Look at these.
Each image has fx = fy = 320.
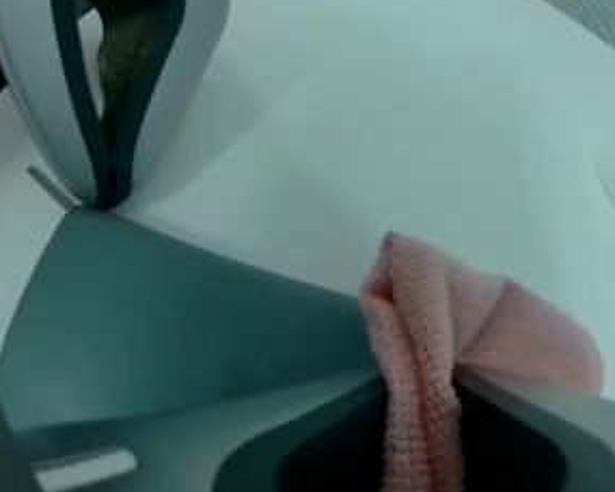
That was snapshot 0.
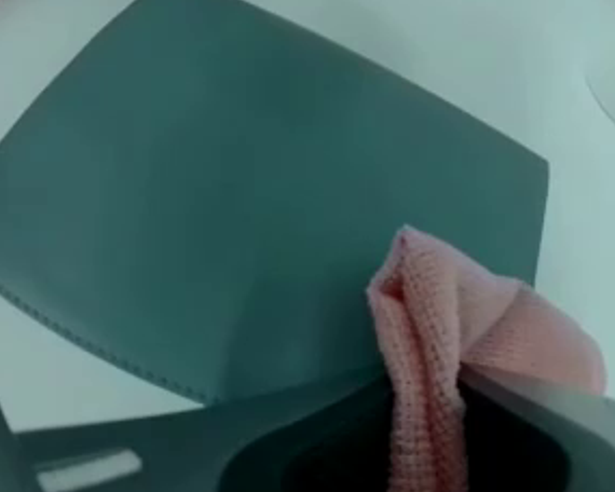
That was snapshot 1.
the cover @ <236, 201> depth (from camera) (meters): 0.116
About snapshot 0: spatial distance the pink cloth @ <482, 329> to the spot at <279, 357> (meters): 0.070
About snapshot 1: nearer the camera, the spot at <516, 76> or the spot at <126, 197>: spot at <126, 197>
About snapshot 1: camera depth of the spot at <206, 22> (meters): 0.132
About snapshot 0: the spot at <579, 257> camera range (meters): 0.149
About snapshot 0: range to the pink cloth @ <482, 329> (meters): 0.101
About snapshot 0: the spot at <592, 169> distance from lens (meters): 0.183
